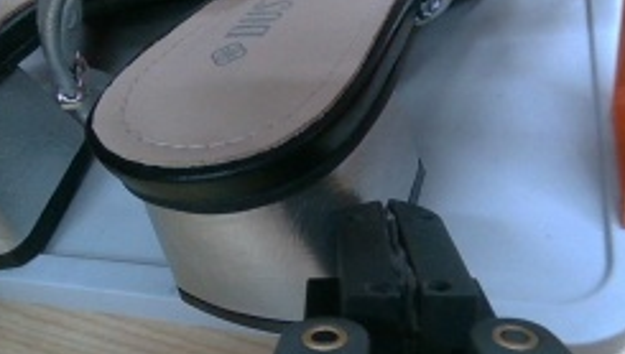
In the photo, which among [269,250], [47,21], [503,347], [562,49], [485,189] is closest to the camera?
[503,347]

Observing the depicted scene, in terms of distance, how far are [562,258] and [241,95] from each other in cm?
8.0

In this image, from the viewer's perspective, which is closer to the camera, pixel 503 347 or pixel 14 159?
pixel 503 347

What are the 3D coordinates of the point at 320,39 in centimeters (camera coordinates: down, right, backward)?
(-2.4, 0.2, -10.1)

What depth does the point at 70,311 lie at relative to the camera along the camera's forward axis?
0.153 meters

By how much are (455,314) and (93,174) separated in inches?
5.38

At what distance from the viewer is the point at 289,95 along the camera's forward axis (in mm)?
89

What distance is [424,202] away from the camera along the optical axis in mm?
140

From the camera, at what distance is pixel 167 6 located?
0.226 meters

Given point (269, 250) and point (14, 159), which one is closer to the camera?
point (269, 250)

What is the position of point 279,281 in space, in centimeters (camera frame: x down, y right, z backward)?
(1.8, -0.6, -9.5)

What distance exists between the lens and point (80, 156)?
17.1 centimetres

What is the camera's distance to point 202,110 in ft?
0.295

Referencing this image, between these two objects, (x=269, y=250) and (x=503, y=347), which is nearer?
(x=503, y=347)

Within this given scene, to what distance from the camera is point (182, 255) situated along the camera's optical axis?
101 mm

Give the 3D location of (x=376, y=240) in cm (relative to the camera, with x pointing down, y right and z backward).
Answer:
(1.0, 1.0, -8.6)

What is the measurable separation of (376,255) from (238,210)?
0.022 m

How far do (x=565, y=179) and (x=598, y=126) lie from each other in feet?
0.067

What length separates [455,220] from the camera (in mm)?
134

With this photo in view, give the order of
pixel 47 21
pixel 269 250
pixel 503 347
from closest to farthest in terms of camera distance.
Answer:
1. pixel 503 347
2. pixel 269 250
3. pixel 47 21

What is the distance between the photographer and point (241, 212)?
84 millimetres

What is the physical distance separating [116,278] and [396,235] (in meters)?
0.085

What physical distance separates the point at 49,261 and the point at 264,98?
0.096 meters
